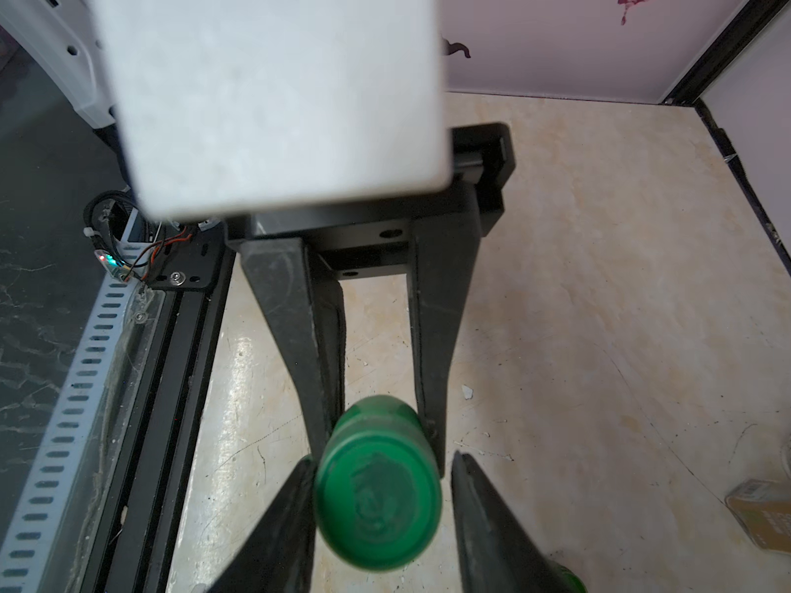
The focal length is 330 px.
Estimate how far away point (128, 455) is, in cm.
29.9
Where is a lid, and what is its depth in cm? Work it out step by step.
Position in the image: (376, 507)
Endpoints: (314, 483), (440, 483)
Apparent span = 440 - 314 = 126 px
True span: about 3.2 cm
Depth = focal length * true span / apparent span = 330 * 3.2 / 126 = 8.4 cm
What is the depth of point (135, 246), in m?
0.38
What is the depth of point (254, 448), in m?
0.31
